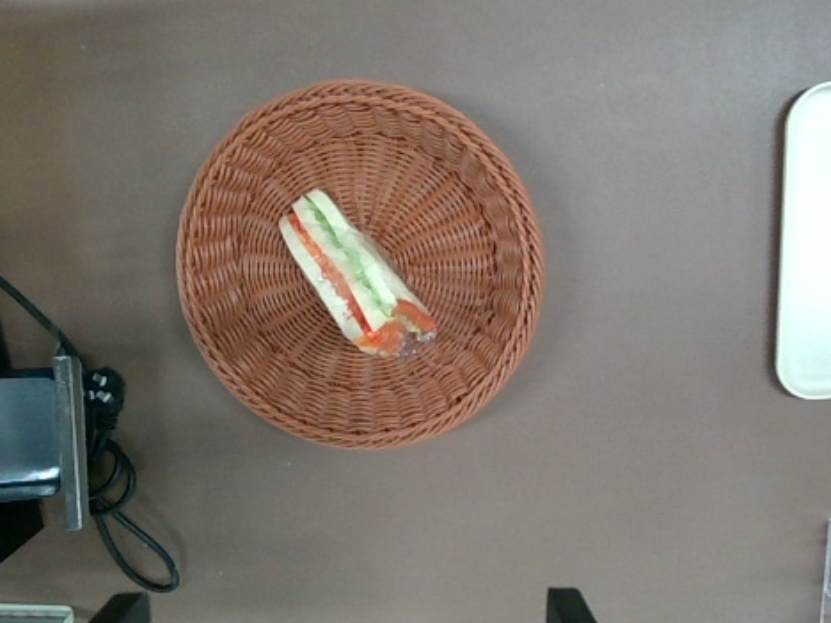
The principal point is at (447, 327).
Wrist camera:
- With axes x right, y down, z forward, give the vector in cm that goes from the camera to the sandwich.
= (-6.9, -3.9, 52.5)
